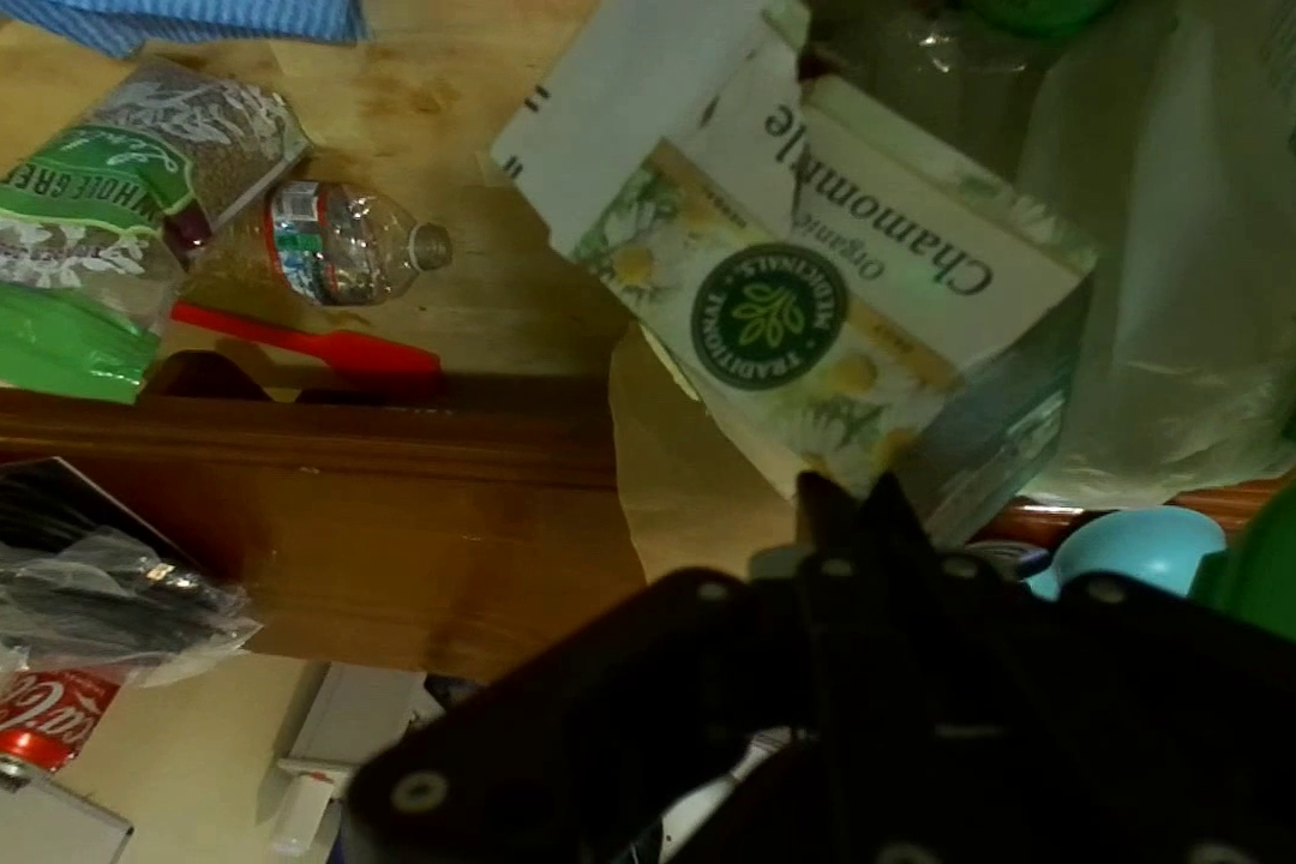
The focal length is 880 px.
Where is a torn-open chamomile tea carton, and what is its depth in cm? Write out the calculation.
Pixel: (839, 271)
Edges: (694, 388), (911, 125)
Size in the image = sqrt((911 - 694)^2 + (388 - 125)^2) = 341 px
Real size ≈ 6.7 cm
Distance from the camera = focal length * real size / size in the image = 880 * 6.7 / 341 = 17.3 cm
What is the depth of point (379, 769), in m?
0.088
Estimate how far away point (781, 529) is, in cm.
29.7
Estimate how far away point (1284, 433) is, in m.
0.247
